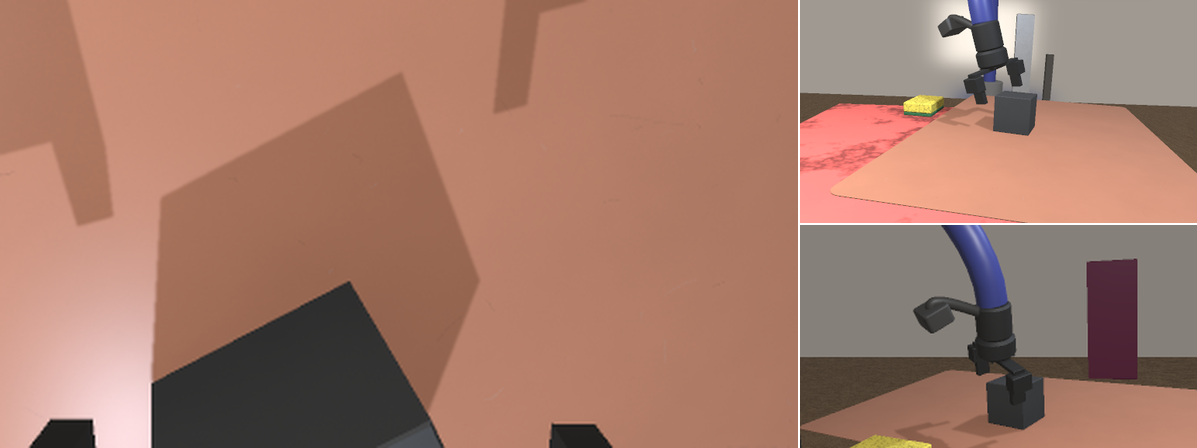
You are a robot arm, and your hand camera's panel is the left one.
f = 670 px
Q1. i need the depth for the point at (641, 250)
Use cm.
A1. 21.6 cm.

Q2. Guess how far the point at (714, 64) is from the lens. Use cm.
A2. 19.9 cm.

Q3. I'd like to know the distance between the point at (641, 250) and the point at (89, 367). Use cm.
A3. 16.5 cm.

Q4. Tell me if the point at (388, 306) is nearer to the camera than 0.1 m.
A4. Nope.

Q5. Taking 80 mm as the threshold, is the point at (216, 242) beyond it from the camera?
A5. Yep.

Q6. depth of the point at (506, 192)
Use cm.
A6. 19.2 cm.

